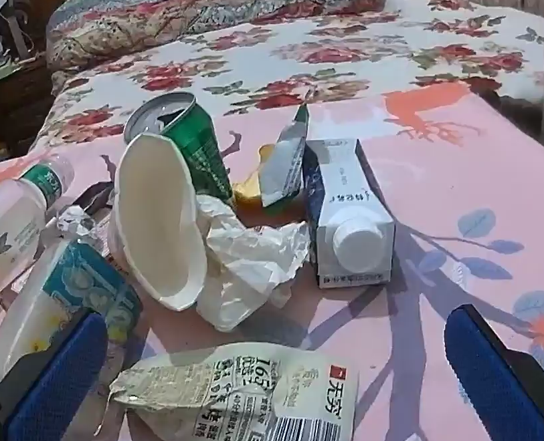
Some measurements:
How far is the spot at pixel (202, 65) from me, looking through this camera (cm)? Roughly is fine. 99 centimeters.
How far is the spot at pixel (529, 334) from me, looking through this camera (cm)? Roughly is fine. 20 centimeters.
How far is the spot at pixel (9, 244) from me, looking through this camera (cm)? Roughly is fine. 27 centimeters.
